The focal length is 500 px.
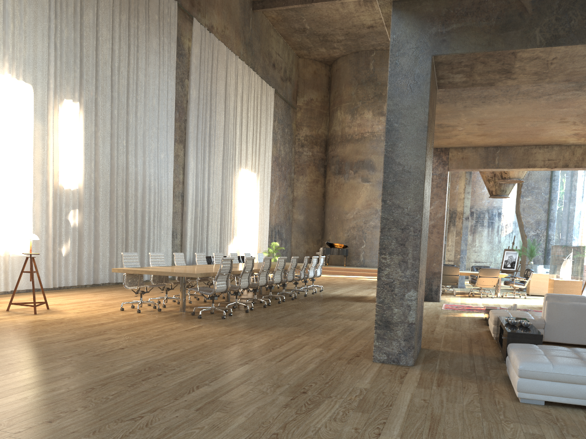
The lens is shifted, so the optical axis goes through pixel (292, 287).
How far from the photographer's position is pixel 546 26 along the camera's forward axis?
4.85m

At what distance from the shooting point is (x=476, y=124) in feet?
33.2

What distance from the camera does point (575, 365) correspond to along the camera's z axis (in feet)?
13.5

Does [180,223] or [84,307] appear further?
[180,223]

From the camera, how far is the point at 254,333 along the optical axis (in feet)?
23.2

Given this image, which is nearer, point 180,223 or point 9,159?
point 9,159

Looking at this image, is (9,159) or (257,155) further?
(257,155)

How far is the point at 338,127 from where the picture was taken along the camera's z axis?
27.3 metres

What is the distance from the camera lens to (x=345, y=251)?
25778 millimetres

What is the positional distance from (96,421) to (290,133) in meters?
25.3

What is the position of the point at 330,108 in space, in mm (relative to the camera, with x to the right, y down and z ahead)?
(2104, -10032, 28227)

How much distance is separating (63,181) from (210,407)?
9728 mm

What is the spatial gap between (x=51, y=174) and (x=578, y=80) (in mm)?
10276

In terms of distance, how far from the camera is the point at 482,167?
12212 mm

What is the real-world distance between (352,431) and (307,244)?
25336 millimetres

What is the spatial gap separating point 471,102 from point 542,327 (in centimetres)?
409

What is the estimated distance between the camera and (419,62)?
5.23 metres

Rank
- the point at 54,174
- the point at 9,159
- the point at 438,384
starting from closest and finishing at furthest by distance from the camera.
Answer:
1. the point at 438,384
2. the point at 9,159
3. the point at 54,174

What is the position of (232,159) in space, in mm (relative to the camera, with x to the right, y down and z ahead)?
(-2428, -5091, 20033)

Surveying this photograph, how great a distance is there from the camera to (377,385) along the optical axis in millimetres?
4608

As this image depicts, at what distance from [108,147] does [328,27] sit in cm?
1495

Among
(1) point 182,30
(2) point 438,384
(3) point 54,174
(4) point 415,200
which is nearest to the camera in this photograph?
(2) point 438,384

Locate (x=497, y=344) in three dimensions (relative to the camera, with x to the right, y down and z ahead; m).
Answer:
(2.83, 0.80, 6.96)
